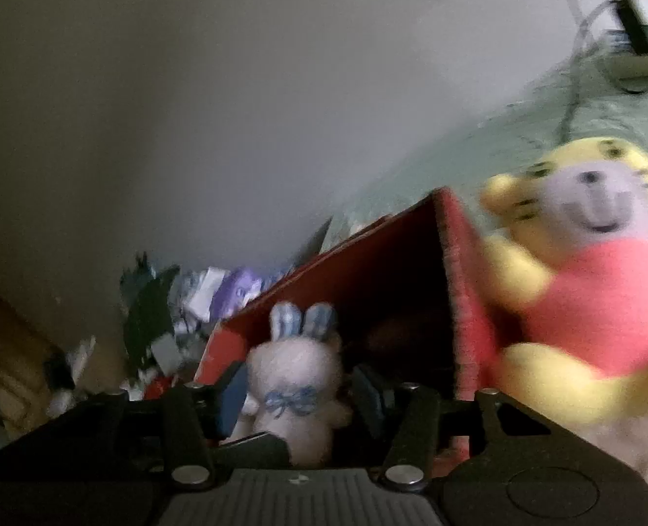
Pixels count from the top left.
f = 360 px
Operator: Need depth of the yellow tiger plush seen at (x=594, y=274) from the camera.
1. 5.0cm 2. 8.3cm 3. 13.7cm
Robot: 3
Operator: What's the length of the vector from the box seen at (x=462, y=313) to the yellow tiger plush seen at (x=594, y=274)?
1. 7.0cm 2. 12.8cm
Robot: 1
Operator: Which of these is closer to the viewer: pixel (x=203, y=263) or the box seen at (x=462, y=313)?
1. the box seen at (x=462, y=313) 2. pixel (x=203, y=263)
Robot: 1
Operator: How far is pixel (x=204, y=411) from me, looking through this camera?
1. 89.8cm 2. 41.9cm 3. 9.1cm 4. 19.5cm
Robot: 3
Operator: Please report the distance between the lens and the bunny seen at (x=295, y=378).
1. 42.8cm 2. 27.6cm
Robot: 2
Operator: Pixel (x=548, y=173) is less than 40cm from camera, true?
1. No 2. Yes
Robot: 2
